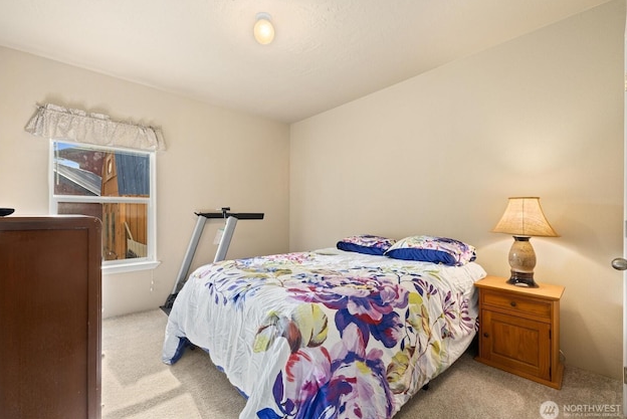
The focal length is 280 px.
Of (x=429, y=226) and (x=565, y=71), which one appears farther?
(x=429, y=226)

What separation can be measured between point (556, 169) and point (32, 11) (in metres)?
4.00

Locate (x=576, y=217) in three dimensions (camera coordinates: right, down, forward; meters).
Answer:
(1.91, 0.06, 2.06)

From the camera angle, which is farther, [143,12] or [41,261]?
[143,12]

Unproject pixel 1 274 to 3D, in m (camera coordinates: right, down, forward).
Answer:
(-0.81, 0.17, 0.72)

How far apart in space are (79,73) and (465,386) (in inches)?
166

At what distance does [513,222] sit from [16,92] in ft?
13.9

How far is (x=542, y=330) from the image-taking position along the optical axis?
184 centimetres

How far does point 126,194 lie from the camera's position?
310cm

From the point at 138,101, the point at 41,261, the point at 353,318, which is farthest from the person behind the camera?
the point at 138,101

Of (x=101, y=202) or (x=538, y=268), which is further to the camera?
(x=101, y=202)

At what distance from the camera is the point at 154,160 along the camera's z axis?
3.19m

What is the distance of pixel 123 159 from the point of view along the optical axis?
3.08m

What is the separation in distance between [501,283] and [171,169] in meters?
3.46

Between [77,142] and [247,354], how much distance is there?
8.94 feet

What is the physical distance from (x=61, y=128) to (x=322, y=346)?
3.06 meters

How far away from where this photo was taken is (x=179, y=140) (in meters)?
3.37

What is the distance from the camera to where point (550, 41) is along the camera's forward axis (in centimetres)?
220

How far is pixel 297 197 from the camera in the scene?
4.42 metres

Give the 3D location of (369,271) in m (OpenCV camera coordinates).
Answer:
(0.39, 0.44, 1.97)

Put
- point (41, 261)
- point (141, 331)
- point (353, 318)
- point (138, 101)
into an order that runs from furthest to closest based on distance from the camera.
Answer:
point (138, 101)
point (141, 331)
point (353, 318)
point (41, 261)

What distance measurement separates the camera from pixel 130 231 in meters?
3.15

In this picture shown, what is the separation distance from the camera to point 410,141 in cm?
307
